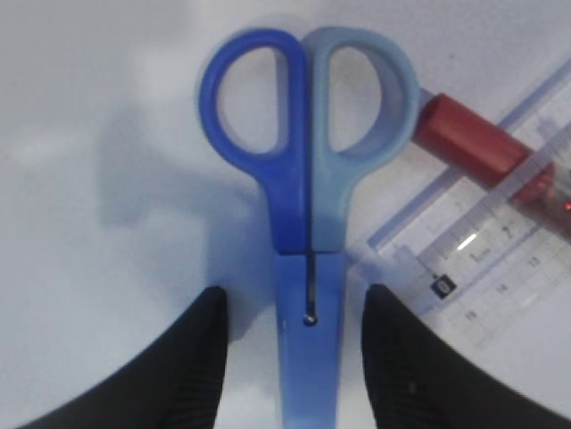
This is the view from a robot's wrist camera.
How much do the fingers need to go left or right to get in line with the blue scissors near (308, 180)?
Answer: right by 3 mm
gripper cam: up or down to line up with the blue scissors near (308, 180)?
Options: up | down
Answer: up
Depth to the blue scissors near (308, 180), please.
Options: 60 mm | 108 mm
Answer: 108 mm
